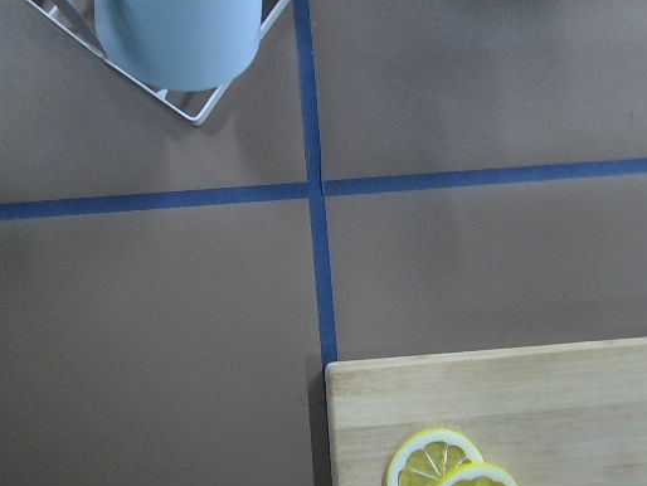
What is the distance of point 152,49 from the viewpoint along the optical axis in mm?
243

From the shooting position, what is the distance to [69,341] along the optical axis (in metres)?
0.342

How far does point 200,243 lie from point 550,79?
0.243 meters

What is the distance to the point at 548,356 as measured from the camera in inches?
13.95

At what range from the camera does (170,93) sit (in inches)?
13.86

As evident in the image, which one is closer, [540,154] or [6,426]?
[6,426]

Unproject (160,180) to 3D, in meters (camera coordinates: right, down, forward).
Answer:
(-0.098, -0.038, 0.351)

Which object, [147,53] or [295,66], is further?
[295,66]

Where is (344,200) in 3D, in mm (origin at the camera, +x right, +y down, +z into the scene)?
(13, -26, 362)

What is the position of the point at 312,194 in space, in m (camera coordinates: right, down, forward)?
(-0.007, -0.030, 0.360)

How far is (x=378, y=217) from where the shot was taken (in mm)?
364

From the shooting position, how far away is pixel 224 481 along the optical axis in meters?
0.347

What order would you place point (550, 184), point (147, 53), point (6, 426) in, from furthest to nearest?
point (550, 184) > point (6, 426) > point (147, 53)

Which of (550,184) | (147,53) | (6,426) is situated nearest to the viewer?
(147,53)

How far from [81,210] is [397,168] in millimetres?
194

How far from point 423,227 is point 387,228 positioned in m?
0.023

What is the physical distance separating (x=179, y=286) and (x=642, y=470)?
30.1cm

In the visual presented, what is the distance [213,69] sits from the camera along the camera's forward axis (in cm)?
25.7

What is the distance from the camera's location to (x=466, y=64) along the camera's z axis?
1.224 feet

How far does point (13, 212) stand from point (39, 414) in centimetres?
12.1

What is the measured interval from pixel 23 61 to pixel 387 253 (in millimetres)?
248

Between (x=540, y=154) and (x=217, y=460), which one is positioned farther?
(x=540, y=154)

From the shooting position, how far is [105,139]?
349mm
